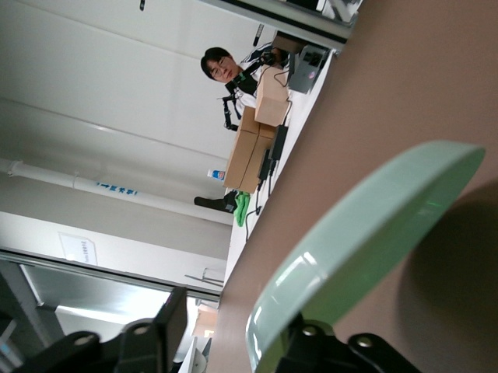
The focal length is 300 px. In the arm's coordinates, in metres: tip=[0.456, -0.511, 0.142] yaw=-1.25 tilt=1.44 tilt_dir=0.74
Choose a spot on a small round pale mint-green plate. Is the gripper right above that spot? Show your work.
Small round pale mint-green plate: pixel (387, 213)
Going straight down, the gripper lands at: (466, 347)
Gap right in the image ≈ 0.079 m (as if seen from straight overhead; perspective puts the point's pixel left of the landing spot)
Gap up in the image ≈ -0.004 m
Image right, in the arm's axes = (cos(yaw), sin(yaw)) = (cos(-1.25), sin(-1.25)) = (0.315, -0.949)
Image up, in the arm's axes = (-sin(yaw), cos(yaw)) = (0.949, 0.315)
Move = gap right · image right + gap up · image up = 0.079 · (0.315, -0.949) + (-0.004) · (0.949, 0.315) = (0.021, -0.076) m
Target = tip + move = (0.456, -0.511) + (0.021, -0.076) = (0.477, -0.587) m
Length of the move = √(0.021² + (-0.076)²) = 0.079 m
Lined up (within 0.02 m)? 0.079 ≥ 0.02, so no
